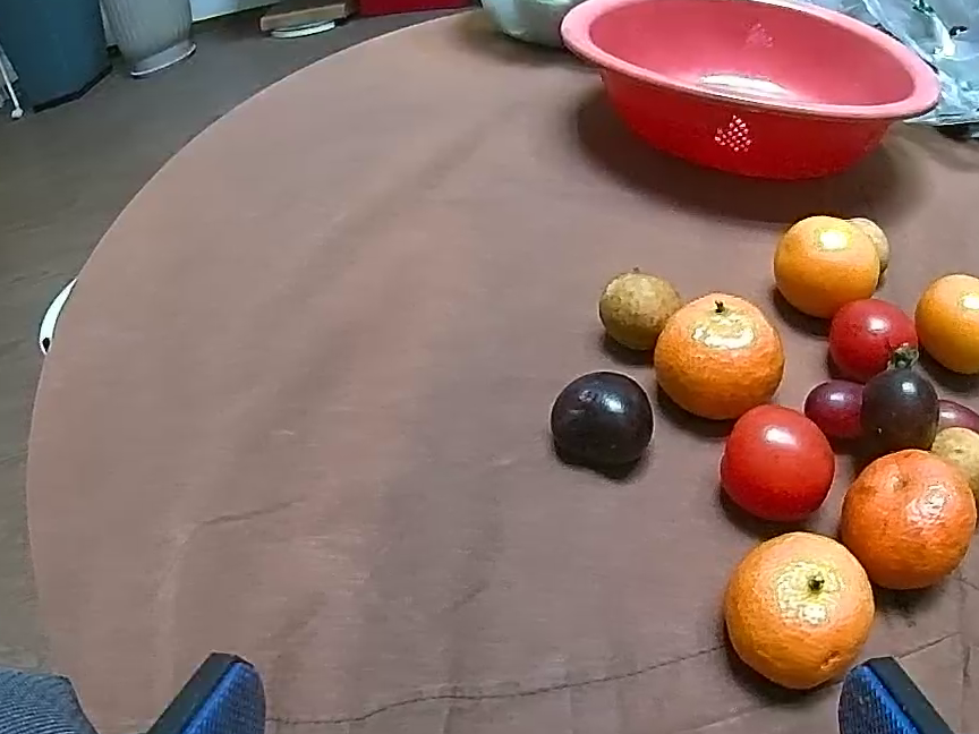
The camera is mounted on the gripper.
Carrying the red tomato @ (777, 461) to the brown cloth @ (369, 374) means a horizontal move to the left in the frame.
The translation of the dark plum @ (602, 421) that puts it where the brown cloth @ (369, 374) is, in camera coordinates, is 7.7 centimeters left, 1.9 centimeters up and 3.8 centimeters forward.
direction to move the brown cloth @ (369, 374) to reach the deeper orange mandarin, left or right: right
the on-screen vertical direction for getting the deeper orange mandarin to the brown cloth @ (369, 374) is up
